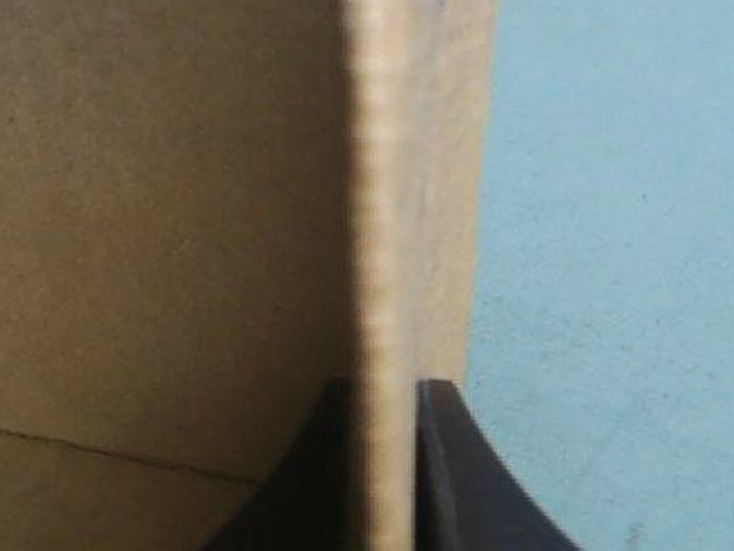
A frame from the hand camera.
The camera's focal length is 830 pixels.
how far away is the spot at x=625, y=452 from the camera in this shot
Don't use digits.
thirty-six centimetres
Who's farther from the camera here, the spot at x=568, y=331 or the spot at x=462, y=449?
the spot at x=568, y=331
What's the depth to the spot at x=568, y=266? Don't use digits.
thirty-seven centimetres
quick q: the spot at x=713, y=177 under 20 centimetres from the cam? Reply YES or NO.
NO
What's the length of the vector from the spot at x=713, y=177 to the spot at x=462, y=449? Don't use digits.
thirty-three centimetres
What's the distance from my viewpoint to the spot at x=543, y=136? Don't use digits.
thirty-eight centimetres
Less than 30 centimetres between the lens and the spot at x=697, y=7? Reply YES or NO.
NO
